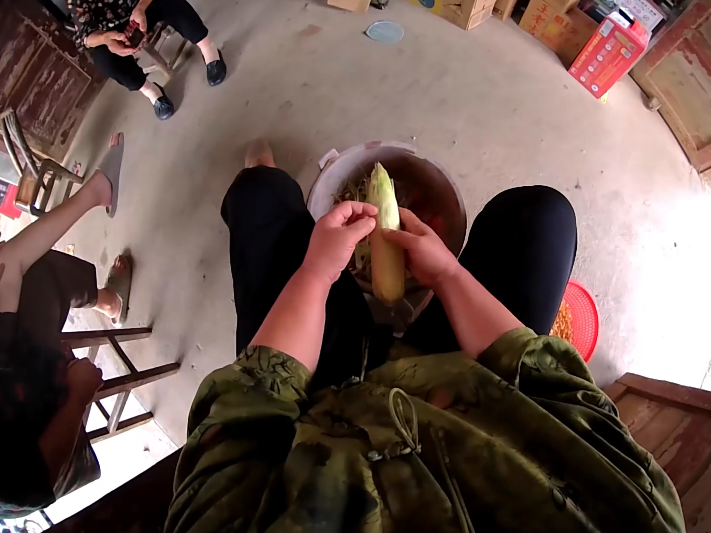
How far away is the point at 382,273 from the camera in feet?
1.574

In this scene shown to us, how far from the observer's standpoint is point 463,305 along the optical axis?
40.3 centimetres

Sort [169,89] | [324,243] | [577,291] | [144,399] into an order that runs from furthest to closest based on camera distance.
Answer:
[169,89] > [144,399] > [577,291] > [324,243]

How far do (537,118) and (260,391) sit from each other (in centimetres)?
127.4

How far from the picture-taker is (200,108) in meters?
1.037

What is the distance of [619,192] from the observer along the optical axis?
927 mm

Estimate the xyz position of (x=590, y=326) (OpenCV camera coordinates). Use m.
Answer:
(0.738, 0.193, 0.757)

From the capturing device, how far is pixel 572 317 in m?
0.815

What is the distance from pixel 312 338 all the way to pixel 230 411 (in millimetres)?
151

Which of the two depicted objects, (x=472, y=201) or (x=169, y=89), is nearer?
(x=472, y=201)

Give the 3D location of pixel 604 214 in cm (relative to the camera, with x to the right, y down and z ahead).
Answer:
(96.4, -20.9, 90.4)

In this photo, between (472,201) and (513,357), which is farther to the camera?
(472,201)

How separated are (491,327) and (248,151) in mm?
900

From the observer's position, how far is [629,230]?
909mm

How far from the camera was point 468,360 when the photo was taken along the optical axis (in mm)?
322

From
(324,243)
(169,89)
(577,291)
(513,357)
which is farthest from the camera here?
(169,89)

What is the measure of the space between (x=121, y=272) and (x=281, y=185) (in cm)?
91.1

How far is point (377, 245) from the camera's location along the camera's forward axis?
481 mm

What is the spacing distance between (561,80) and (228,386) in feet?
5.316

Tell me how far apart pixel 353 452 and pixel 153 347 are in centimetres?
103.9

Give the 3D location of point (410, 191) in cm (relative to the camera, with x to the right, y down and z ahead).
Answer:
(13.0, -18.1, 71.8)

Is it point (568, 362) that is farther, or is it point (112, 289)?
point (112, 289)

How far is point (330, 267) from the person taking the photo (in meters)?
0.424
